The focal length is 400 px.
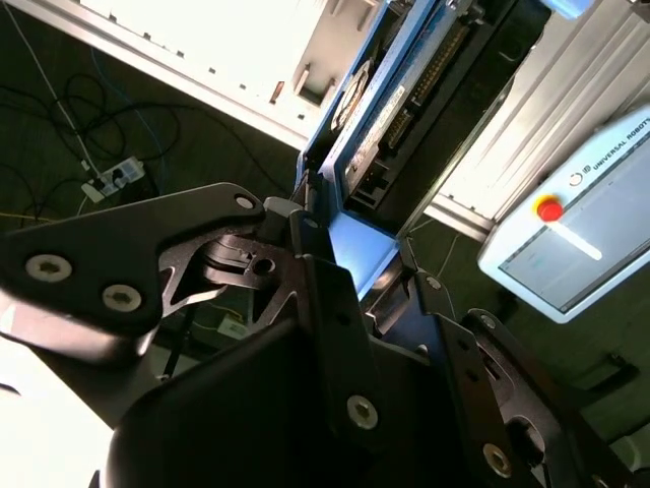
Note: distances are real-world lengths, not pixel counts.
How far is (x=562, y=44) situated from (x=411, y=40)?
1.509 feet

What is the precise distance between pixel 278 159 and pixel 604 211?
1028 millimetres

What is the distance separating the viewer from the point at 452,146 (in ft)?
0.388

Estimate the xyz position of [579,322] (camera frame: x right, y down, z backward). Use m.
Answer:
(1.150, 0.364, -1.789)

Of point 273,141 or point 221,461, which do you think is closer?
point 221,461

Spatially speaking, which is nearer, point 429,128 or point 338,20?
point 429,128

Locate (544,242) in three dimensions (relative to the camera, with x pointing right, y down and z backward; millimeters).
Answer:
(318, 1, -574)

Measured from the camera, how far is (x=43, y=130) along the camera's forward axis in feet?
4.308

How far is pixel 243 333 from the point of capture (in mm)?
1750

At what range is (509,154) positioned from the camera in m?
0.542

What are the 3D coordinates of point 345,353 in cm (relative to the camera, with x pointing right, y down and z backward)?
(0.4, 2.1, -7.4)

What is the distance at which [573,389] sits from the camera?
2.002 metres

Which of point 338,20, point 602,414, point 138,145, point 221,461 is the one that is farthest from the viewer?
point 602,414

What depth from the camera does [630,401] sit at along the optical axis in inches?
79.85

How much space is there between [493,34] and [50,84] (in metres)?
1.519

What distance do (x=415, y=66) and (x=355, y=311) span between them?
0.255 ft

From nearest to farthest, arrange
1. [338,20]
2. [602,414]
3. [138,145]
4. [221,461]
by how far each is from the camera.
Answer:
1. [221,461]
2. [338,20]
3. [138,145]
4. [602,414]

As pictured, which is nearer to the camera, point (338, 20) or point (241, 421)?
point (241, 421)

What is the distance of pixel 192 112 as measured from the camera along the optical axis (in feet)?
4.267

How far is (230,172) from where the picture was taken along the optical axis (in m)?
1.406

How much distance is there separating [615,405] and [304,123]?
2.375m

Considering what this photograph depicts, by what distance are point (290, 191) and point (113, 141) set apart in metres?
0.619

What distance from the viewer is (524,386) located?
0.103 metres
